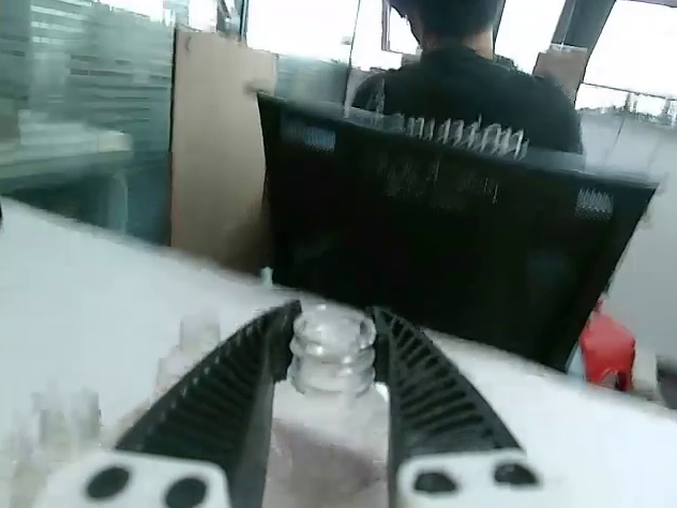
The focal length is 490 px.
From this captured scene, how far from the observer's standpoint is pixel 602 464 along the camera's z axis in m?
0.379

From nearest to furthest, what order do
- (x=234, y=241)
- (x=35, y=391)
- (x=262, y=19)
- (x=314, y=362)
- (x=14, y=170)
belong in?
(x=314, y=362)
(x=35, y=391)
(x=14, y=170)
(x=234, y=241)
(x=262, y=19)

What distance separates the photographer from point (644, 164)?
1.837m

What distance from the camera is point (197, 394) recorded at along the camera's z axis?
9.7cm

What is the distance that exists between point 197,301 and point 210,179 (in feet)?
2.179

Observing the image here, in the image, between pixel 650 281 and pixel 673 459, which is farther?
pixel 650 281

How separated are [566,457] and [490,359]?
14.0 cm

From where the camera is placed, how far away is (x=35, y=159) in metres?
0.993

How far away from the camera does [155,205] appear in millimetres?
1262

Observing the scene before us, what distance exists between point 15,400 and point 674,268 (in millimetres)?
2089

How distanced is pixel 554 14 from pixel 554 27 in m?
0.049

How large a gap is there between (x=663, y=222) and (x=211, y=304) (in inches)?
73.06

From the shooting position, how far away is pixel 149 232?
4.061 feet

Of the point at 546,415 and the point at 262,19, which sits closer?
the point at 546,415

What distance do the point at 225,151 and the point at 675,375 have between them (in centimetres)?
182.3

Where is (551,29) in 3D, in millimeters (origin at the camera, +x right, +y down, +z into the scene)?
(871, -920, 1997)

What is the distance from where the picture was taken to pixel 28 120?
3.176 ft

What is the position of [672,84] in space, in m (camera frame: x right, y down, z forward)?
(1.277, -0.650, 1.861)

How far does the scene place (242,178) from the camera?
1.293 meters

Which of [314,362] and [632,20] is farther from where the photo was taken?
[632,20]

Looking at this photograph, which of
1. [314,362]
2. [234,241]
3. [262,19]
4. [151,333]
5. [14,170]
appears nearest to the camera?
[314,362]

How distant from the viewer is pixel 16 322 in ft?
1.547

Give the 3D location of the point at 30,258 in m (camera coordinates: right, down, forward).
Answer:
(-0.398, 0.006, 0.627)
